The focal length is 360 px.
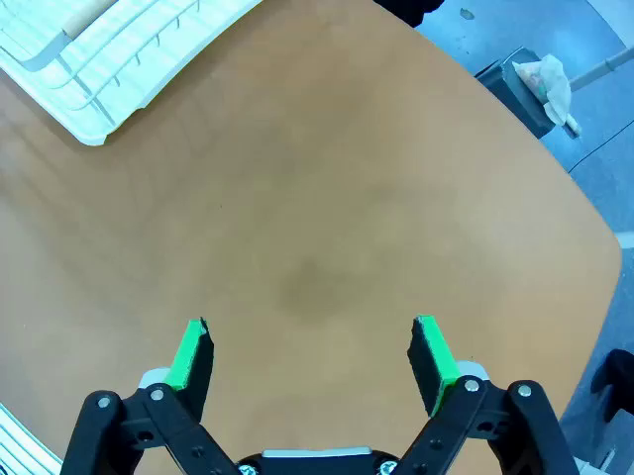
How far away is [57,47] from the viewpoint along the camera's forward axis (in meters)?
0.156

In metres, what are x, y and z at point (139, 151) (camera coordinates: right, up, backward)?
(-0.160, 0.083, -0.288)

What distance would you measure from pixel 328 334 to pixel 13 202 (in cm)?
33.1

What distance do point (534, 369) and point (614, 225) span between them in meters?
1.634

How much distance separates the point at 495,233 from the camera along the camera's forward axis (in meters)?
0.347

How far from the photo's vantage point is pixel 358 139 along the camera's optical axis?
328 millimetres

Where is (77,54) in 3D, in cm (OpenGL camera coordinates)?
(-24.0, 18.9, -26.5)

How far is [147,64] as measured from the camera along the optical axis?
0.292m

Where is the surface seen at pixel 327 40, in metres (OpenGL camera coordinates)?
(0.010, 0.215, -0.336)

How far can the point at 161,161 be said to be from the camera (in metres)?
0.292

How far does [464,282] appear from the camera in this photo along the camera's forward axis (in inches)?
13.13

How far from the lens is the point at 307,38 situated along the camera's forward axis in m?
0.332

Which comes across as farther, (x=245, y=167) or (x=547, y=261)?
(x=547, y=261)

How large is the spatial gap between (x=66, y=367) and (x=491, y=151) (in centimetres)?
48.3

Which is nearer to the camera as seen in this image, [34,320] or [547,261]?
[34,320]

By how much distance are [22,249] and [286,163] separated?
0.268 meters

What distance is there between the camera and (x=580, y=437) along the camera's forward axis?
1.206 m

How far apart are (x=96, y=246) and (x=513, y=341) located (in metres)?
0.423

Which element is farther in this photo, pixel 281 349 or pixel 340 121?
pixel 340 121

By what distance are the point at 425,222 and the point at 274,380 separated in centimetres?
20.0

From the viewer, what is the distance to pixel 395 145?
0.335 meters
